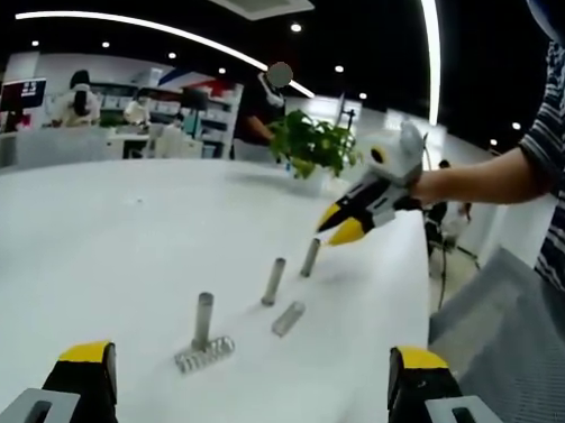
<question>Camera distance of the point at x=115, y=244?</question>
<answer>Approximately 28.2 cm.</answer>
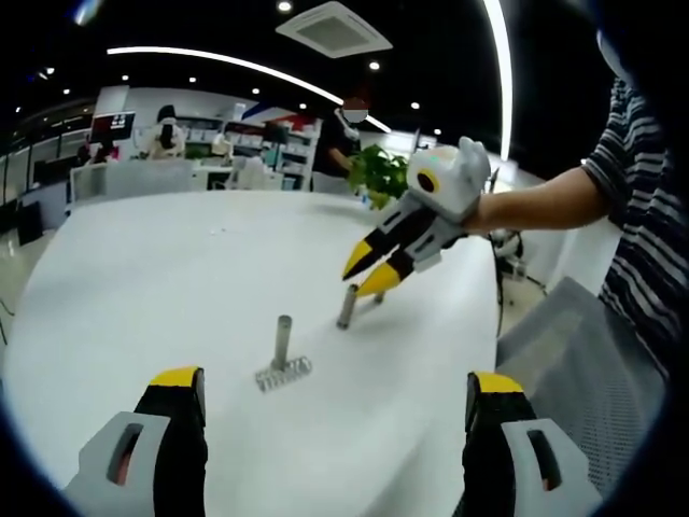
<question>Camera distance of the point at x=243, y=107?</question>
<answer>Approximately 370.9 cm.</answer>
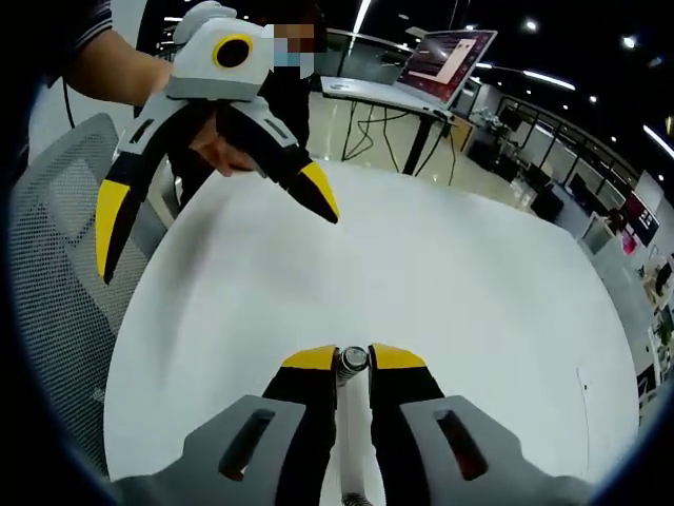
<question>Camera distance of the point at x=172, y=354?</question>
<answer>Approximately 12.2 cm.</answer>
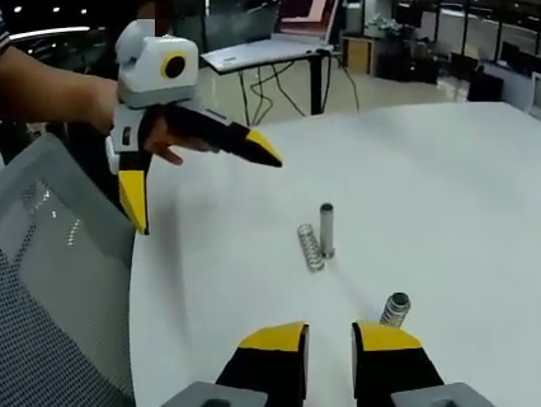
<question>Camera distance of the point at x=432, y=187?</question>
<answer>Approximately 32.4 cm.</answer>
